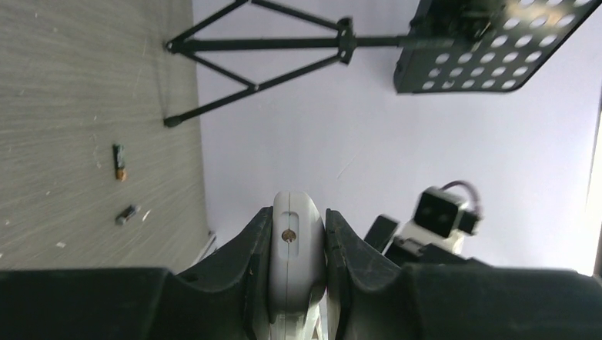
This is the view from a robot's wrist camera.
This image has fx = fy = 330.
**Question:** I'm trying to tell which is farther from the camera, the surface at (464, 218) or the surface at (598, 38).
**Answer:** surface at (598, 38)

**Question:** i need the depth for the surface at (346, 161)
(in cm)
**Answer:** 78.4

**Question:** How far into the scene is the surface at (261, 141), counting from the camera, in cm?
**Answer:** 77.3

